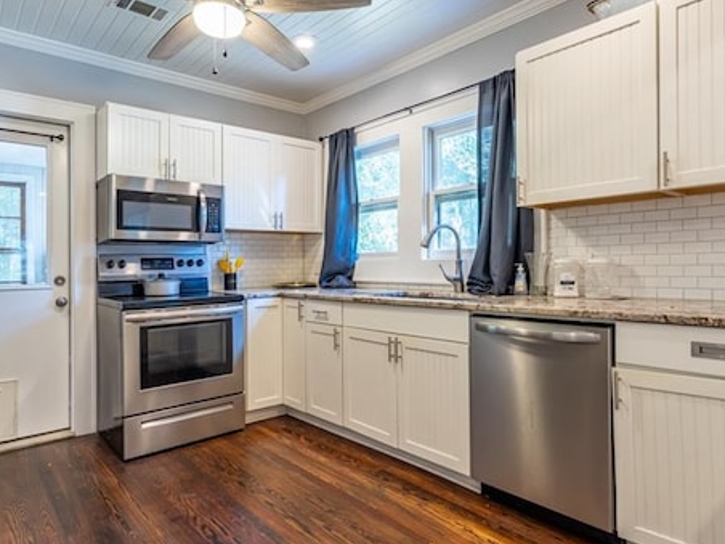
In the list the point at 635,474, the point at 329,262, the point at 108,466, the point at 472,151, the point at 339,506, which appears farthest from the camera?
the point at 329,262

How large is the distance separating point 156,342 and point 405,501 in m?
1.70

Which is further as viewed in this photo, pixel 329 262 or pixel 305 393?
pixel 329 262

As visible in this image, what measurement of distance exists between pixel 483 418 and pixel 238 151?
2604 millimetres

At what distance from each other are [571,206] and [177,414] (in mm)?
2585

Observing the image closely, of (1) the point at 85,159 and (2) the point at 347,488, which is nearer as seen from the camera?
(2) the point at 347,488

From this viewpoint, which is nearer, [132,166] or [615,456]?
[615,456]

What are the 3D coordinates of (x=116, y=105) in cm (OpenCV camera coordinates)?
(-160, -109, 305)

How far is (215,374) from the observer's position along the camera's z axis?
3127 millimetres

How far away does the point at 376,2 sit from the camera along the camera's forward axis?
270 cm

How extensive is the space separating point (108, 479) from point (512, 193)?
2.69 m

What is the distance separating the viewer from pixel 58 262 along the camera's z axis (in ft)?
10.2

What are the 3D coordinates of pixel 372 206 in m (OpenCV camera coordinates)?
(0.08, -0.54, 3.93)

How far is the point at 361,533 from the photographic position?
201 cm

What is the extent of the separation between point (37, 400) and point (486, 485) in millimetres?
2780

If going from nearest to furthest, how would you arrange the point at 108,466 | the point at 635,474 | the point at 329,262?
the point at 635,474
the point at 108,466
the point at 329,262

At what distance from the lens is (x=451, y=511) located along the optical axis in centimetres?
220

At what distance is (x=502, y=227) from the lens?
9.06 ft

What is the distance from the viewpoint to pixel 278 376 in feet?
11.5

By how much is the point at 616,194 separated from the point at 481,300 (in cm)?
77

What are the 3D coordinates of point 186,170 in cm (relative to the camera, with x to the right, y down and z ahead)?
(-126, -72, 338)

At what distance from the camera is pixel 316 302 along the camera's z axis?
3229 mm

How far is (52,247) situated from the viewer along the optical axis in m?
3.09
